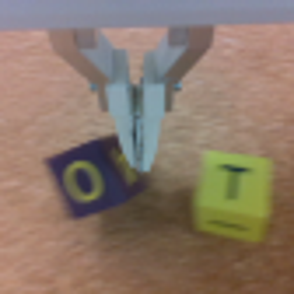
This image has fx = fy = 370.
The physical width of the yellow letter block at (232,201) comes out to 1.3 in.
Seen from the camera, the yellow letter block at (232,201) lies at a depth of 7.1 in.
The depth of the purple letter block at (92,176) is 7.1 in.
